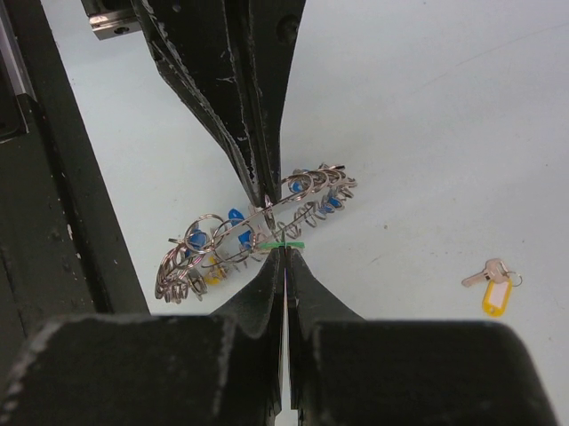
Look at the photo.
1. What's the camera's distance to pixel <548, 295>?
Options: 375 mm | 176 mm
375 mm
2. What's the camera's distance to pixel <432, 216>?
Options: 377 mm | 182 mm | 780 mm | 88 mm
377 mm
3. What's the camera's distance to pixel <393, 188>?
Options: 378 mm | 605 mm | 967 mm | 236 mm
378 mm
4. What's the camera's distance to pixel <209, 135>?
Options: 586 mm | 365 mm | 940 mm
365 mm
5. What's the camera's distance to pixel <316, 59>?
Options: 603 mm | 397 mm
397 mm
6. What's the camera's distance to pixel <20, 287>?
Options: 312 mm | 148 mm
312 mm
